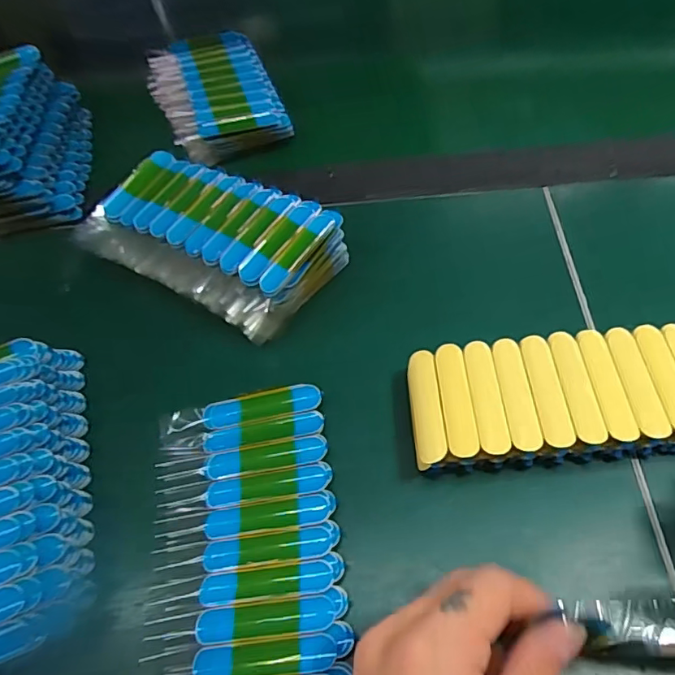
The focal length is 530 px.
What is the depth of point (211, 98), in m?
0.435
